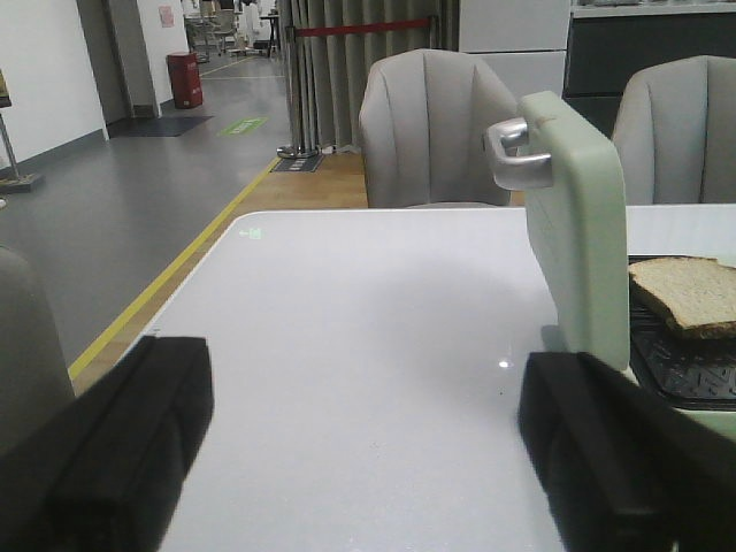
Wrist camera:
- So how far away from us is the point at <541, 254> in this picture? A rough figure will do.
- Roughly 50 cm from the viewpoint.
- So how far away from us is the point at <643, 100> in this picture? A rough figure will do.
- Roughly 128 cm from the viewpoint.
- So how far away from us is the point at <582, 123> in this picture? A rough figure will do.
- Roughly 39 cm from the viewpoint.
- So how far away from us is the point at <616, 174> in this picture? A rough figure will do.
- Roughly 33 cm from the viewpoint.
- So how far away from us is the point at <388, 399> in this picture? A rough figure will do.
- Roughly 51 cm from the viewpoint.
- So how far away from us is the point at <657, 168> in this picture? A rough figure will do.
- Roughly 131 cm from the viewpoint.
